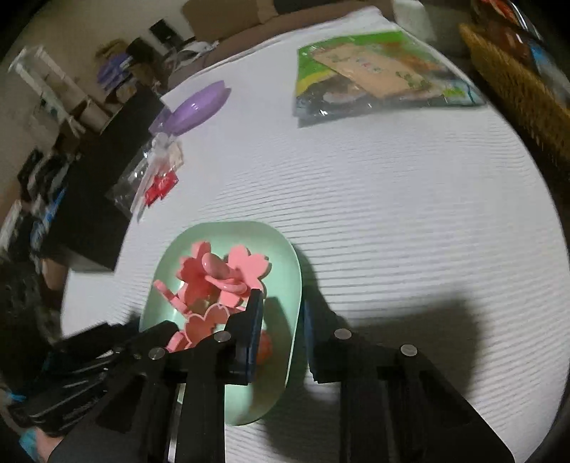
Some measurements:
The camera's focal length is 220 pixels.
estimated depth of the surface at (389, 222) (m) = 0.12
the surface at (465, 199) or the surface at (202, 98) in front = surface at (465, 199)
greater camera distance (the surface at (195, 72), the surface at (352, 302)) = surface at (195, 72)
